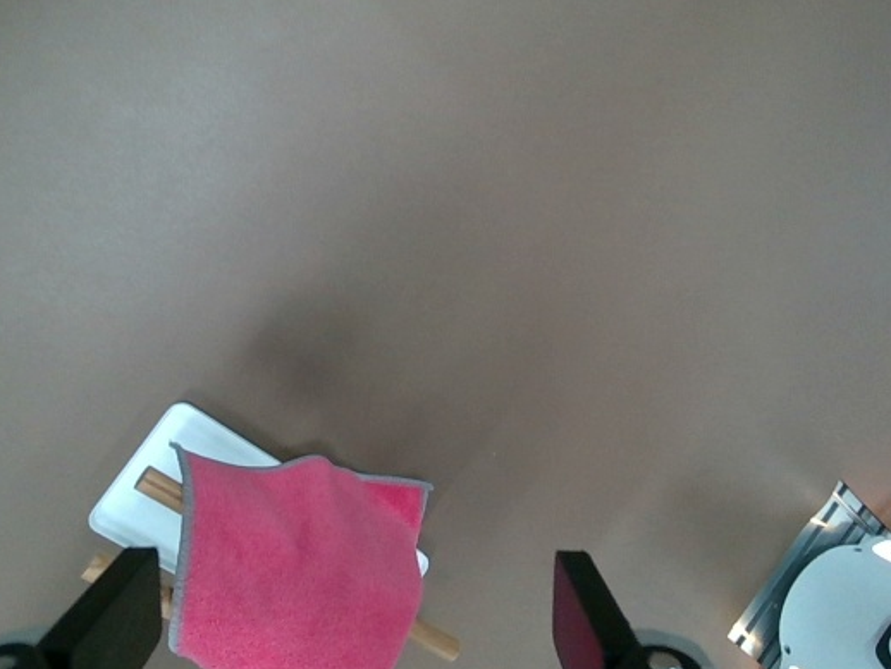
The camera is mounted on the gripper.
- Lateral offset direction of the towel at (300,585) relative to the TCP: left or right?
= left
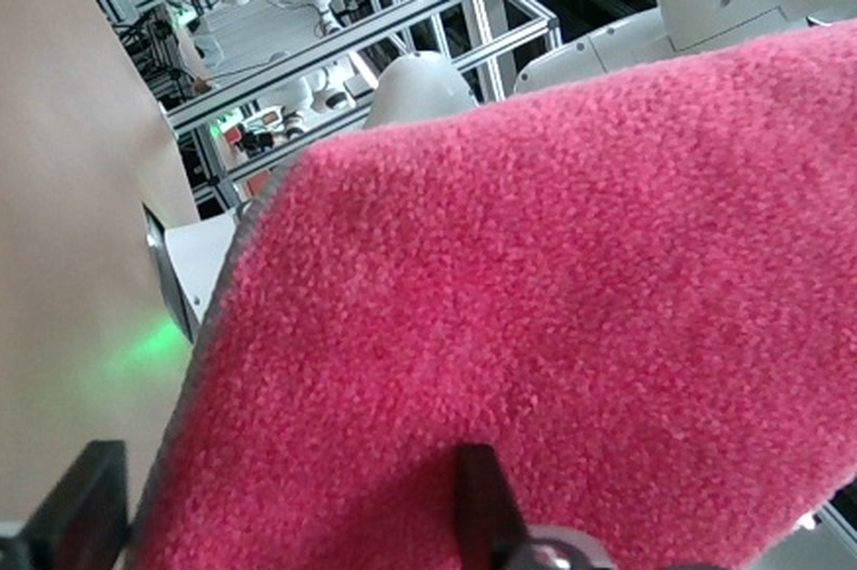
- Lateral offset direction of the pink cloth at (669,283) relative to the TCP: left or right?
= right
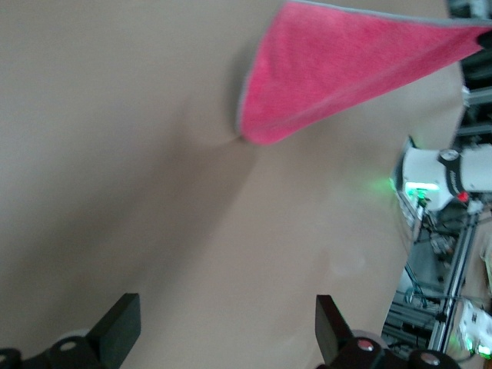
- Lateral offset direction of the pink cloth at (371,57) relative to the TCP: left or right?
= right
